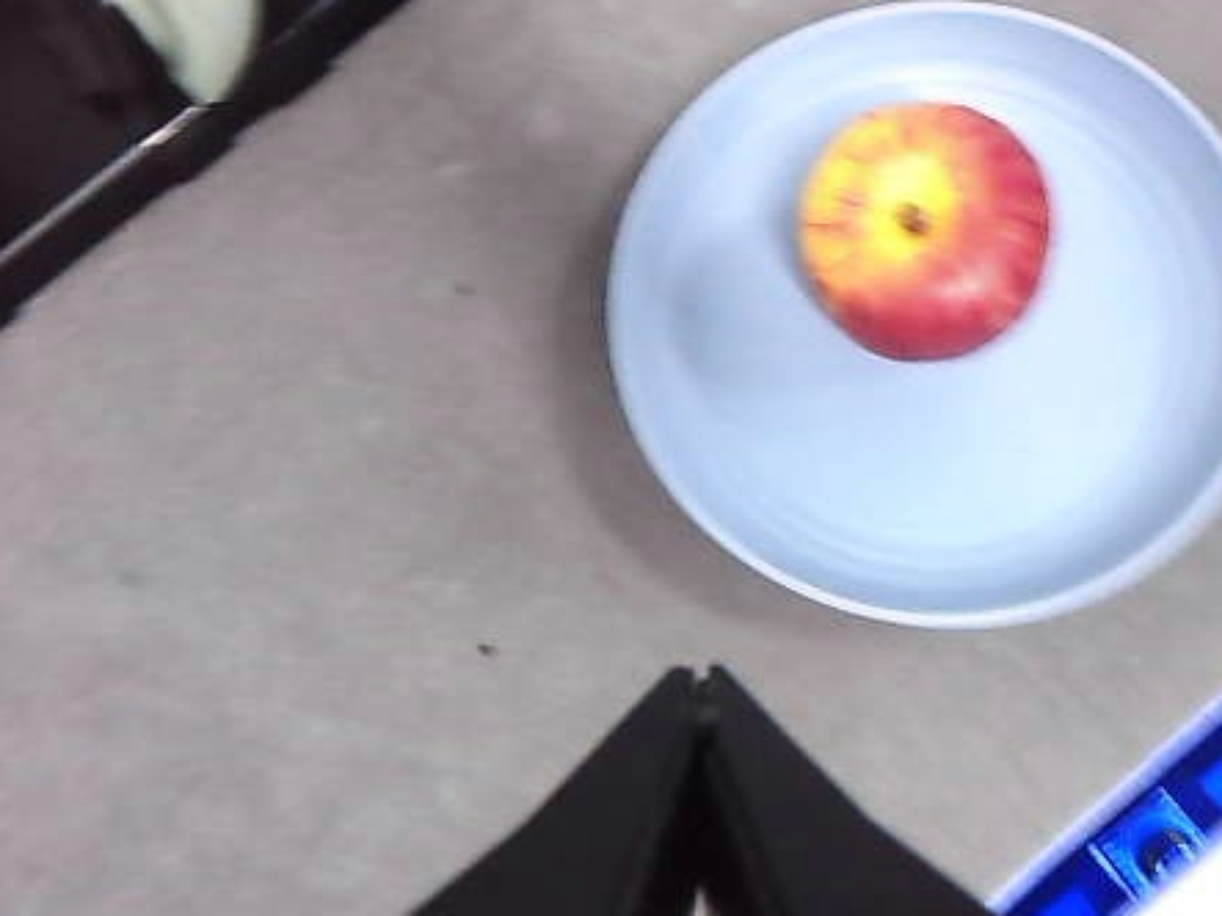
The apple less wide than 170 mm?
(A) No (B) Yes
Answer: B
